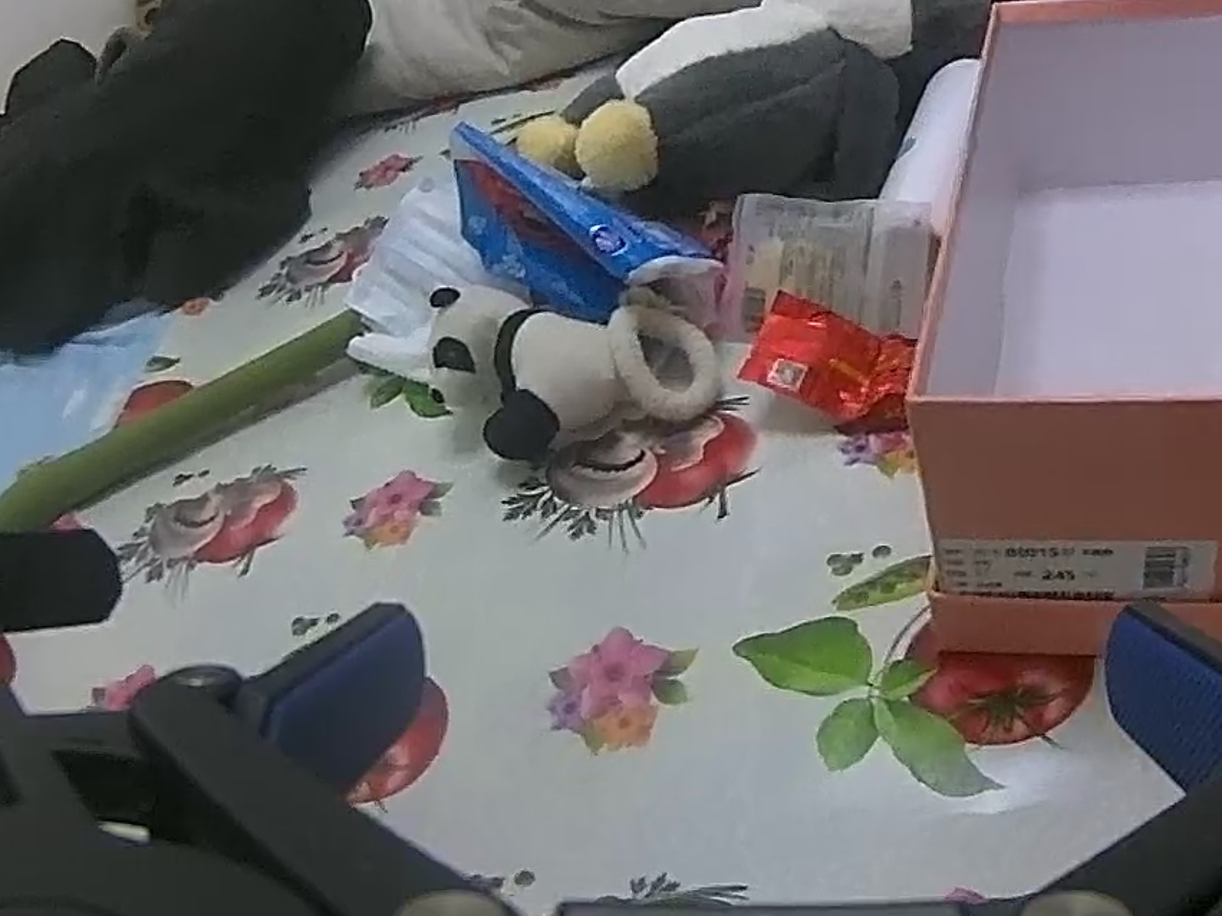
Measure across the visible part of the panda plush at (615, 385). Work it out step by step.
True size ≈ 14.7 cm
Endpoints: (432, 366), (716, 397)
Size in pixels = √((716 − 432)² + (397 − 366)²) = 286 px
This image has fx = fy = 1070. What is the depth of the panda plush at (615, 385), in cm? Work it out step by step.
Distance = focal length × true size / size in pixels = 1070 × 14.7 / 286 = 55.0 cm
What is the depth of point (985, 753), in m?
0.35
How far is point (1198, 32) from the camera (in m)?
0.53
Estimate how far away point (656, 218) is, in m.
0.62
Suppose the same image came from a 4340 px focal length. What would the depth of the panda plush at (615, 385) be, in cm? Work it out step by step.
Distance = focal length × true size / size in pixels = 4340 × 14.7 / 286 = 223.1 cm
